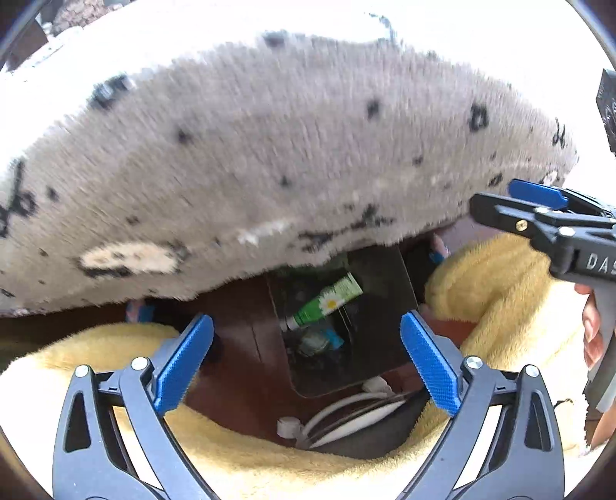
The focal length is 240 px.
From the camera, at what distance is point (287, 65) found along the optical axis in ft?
0.29

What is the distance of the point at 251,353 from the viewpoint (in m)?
0.46

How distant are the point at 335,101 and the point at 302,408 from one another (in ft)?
1.73

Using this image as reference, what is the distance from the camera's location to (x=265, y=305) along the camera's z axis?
0.50 m

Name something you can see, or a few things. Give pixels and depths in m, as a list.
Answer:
- fluffy yellow blanket [497,292]: 0.271 m
- thick grey fleece blanket [270,173]: 0.126 m

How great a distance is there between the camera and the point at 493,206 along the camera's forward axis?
0.10 metres

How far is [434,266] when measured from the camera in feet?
1.57

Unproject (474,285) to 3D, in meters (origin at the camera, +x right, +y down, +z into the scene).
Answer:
(0.271, 0.062, 0.316)

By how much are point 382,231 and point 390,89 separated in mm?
150

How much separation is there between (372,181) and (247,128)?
0.09 metres

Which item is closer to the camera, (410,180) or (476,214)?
(476,214)

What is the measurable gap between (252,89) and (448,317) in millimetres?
475

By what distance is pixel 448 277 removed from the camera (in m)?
0.36

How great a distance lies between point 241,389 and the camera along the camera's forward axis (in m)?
0.43

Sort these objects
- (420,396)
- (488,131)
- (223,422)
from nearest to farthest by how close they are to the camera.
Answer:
1. (488,131)
2. (420,396)
3. (223,422)

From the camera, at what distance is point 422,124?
12.3cm

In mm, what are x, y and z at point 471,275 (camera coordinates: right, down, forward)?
(270, 47, 324)

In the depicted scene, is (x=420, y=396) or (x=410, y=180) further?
(x=420, y=396)
